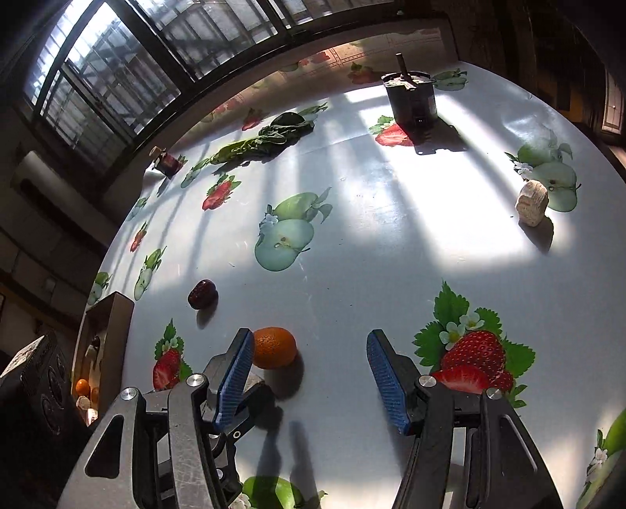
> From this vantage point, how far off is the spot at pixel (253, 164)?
12.9 inches
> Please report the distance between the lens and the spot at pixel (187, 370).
7.5 inches
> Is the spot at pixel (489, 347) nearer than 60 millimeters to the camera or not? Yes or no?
no
